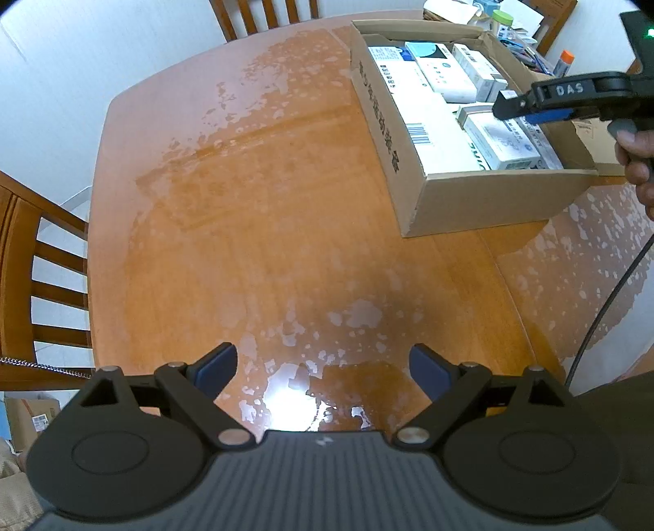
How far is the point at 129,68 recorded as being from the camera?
0.777 meters

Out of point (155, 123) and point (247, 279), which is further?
point (155, 123)

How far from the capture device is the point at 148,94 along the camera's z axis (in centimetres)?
44.0

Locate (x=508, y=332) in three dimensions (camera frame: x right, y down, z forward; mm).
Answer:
(190, 60, 270)

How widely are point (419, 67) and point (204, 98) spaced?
1.098ft

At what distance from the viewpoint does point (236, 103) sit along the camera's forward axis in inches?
15.69

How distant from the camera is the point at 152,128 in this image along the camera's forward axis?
0.402 metres

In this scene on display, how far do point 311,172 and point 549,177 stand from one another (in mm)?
259

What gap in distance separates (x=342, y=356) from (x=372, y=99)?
0.948 ft

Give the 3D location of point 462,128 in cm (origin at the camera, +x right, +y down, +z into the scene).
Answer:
(14.4, -15.2, 26.8)

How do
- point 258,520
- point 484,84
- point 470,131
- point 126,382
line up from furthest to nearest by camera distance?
1. point 484,84
2. point 470,131
3. point 126,382
4. point 258,520

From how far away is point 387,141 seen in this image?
0.958 feet

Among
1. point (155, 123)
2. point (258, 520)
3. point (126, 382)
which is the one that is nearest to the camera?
point (258, 520)

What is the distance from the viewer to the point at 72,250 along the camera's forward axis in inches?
45.56

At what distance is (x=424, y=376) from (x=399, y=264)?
19.5cm

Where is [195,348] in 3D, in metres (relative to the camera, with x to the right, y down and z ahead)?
(-0.134, 0.077, 0.288)

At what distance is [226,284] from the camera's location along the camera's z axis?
30.8cm

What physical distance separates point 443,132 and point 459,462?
293 millimetres

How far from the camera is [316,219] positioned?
0.324 meters

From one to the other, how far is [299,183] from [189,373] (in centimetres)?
28.4

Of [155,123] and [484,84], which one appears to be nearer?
[484,84]

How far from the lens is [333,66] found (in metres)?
0.413

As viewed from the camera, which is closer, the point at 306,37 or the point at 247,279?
the point at 247,279
